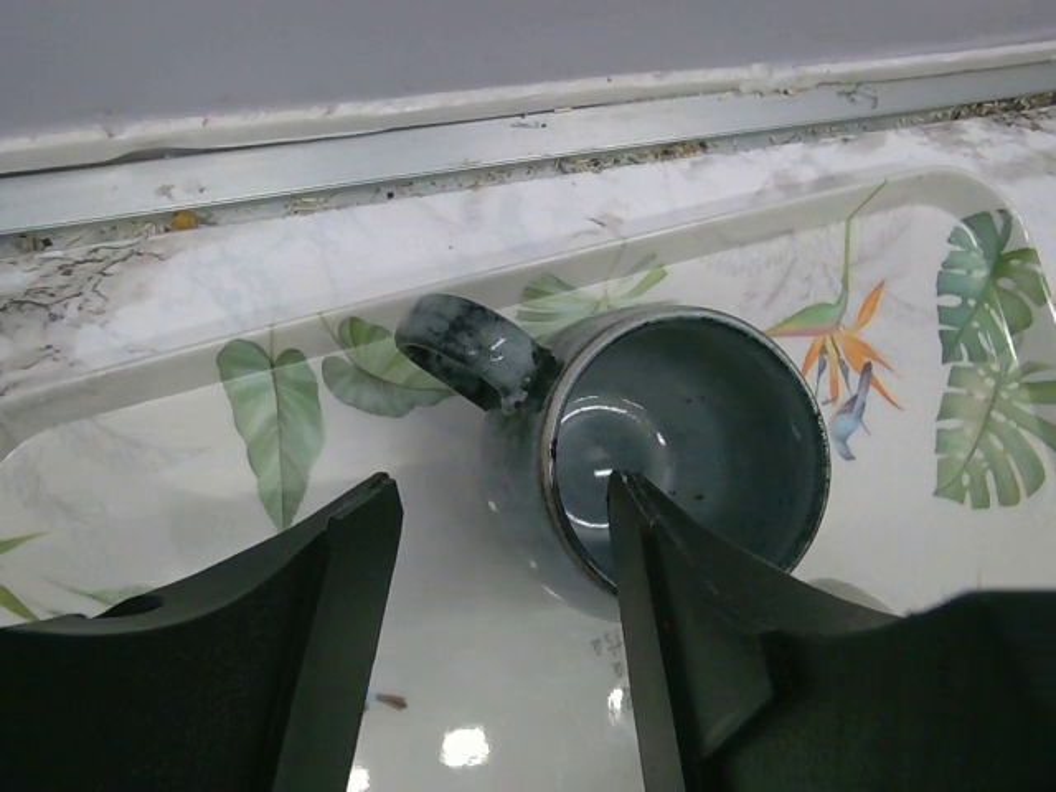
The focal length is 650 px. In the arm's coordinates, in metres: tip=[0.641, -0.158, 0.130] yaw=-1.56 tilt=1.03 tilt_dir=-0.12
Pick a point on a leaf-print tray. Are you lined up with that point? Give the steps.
Leaf-print tray: pixel (900, 284)
Where the gripper would land if lowered straight down: (458, 490)
Gap right in the image ≈ 0.198 m
Gap up in the image ≈ 0.092 m
Image right, in the arm's axes = (cos(yaw), sin(yaw)) = (cos(-1.56), sin(-1.56)) = (0.011, -1.000)
Image up, in the arm's axes = (-sin(yaw), cos(yaw)) = (1.000, 0.011)
Move = gap right × image right + gap up × image up = 0.198 × (0.011, -1.000) + 0.092 × (1.000, 0.011) = (0.094, -0.197) m
New position = tip + move = (0.641, -0.158) + (0.094, -0.197) = (0.735, -0.355) m
Distance to move = √(0.094² + (-0.197)²) = 0.218 m
Lined up (within 0.02 m)? 0.218 ≥ 0.02, so no
